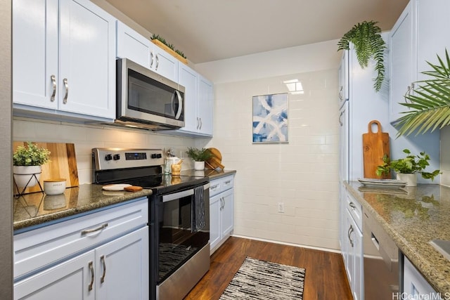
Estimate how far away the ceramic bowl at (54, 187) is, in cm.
134.4
